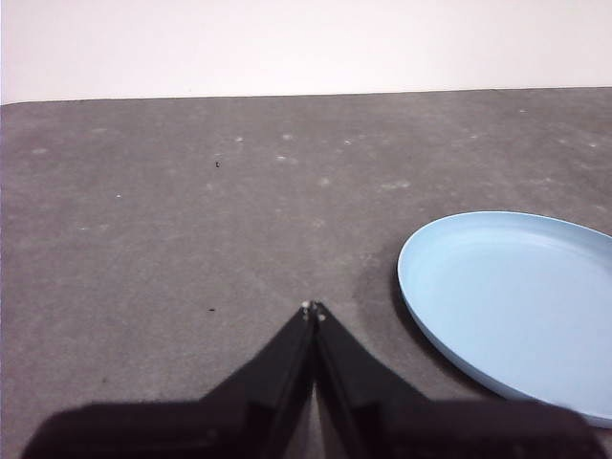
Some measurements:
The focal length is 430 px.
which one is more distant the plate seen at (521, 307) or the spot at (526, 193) The spot at (526, 193).
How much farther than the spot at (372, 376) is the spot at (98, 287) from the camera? 230 mm.
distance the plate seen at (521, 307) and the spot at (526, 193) 207 mm.
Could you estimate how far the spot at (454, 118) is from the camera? 685 mm.
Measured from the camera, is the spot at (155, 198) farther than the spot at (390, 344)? Yes.
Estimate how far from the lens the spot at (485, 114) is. 705 mm.
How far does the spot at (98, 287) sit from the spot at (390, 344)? 211 mm.
